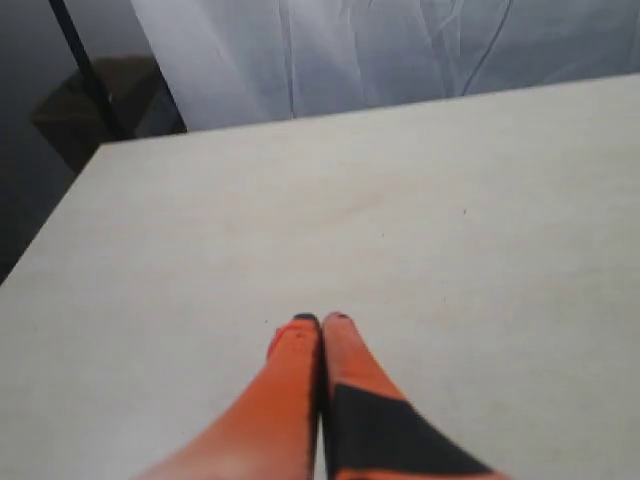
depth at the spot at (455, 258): 0.444 meters.
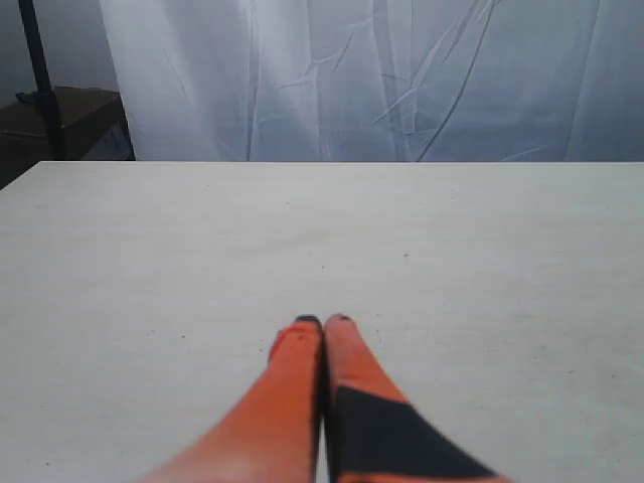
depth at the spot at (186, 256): 0.489 meters.
